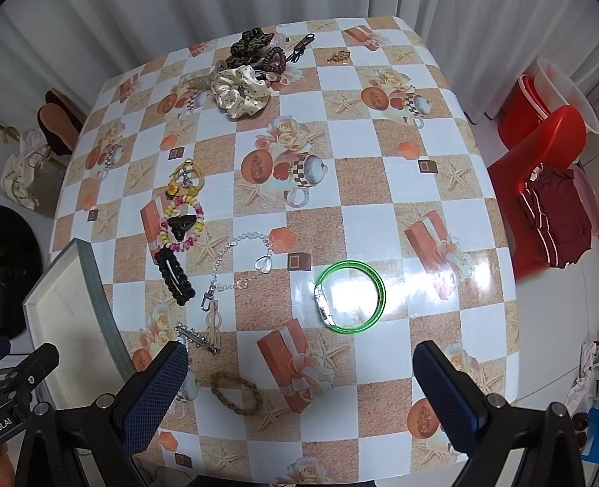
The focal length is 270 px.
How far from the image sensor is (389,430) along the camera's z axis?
0.755ft

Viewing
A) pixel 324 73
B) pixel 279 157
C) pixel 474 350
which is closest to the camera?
pixel 474 350

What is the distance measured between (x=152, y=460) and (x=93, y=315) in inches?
8.95

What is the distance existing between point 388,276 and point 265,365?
0.546 ft

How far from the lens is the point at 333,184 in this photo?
31.4cm

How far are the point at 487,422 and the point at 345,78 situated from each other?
1.465 feet

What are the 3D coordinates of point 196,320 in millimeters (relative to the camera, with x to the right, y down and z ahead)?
(-121, 89, 287)

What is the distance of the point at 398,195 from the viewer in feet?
0.992

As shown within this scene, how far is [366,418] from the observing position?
0.238 metres

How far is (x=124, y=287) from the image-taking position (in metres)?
0.307

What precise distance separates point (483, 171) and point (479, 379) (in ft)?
0.884

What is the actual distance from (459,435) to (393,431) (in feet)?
0.754

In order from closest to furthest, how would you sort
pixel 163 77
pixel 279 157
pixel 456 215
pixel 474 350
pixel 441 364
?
1. pixel 441 364
2. pixel 474 350
3. pixel 456 215
4. pixel 279 157
5. pixel 163 77

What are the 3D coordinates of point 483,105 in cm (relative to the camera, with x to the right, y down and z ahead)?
(81.5, -64.0, 86.0)

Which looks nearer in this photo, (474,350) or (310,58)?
(474,350)

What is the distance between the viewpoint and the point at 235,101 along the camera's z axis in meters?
0.333

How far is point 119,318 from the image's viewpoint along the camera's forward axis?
29.6cm

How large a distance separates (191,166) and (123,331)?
248mm

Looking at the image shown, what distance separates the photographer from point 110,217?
34.0cm

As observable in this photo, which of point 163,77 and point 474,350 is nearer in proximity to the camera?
point 474,350

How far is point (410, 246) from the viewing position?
285mm

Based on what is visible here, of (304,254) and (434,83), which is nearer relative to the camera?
(304,254)

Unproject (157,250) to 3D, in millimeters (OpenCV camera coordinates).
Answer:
(-186, 7, 315)
